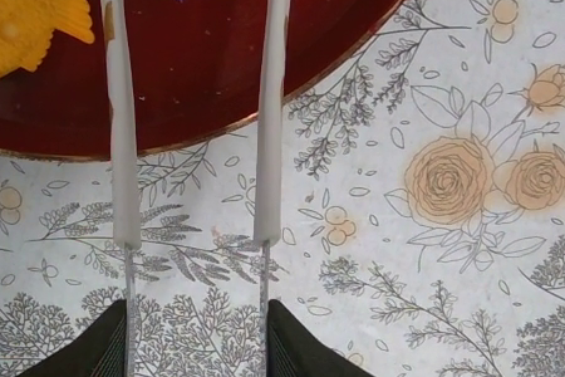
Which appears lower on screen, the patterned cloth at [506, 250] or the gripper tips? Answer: In the 2D image, the gripper tips appear lower than the patterned cloth at [506, 250].
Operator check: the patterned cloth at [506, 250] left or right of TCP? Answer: Looks like right.
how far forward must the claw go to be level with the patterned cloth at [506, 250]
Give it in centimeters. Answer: About 7.2 centimeters, forward only.
